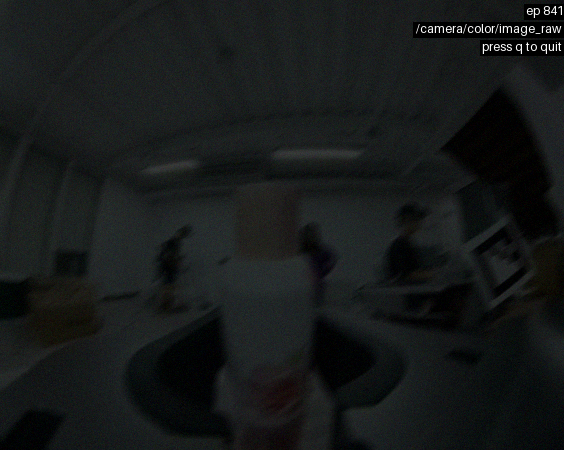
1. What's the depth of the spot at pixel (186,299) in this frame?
~2.70 metres.
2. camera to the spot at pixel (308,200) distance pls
~3.47 metres.
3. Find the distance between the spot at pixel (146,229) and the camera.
~3.61 metres.
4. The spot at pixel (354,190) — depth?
~3.30 metres.
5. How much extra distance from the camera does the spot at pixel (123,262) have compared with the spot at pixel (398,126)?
~1.05 metres.
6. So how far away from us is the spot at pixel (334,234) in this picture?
~3.30 metres.
